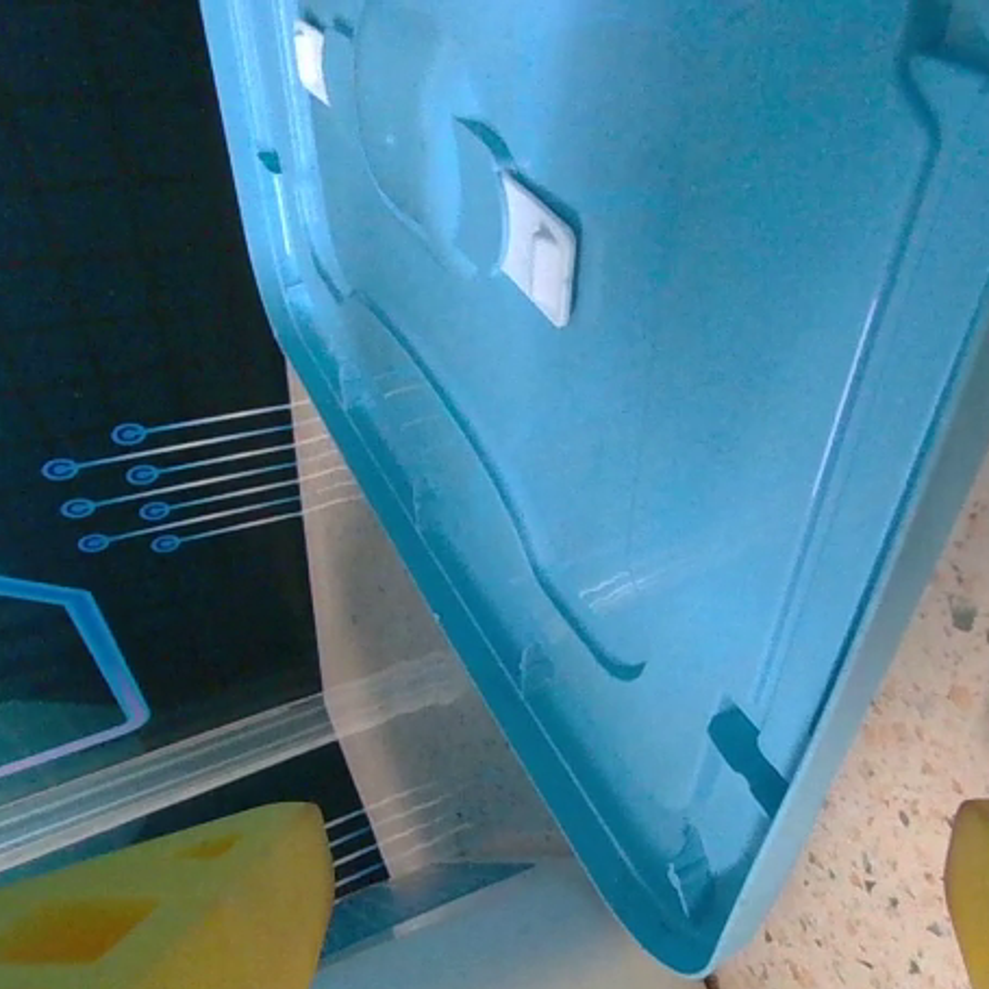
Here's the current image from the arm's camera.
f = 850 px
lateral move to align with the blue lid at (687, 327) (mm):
right: 8
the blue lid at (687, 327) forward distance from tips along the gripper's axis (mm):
60
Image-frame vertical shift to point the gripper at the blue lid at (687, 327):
up
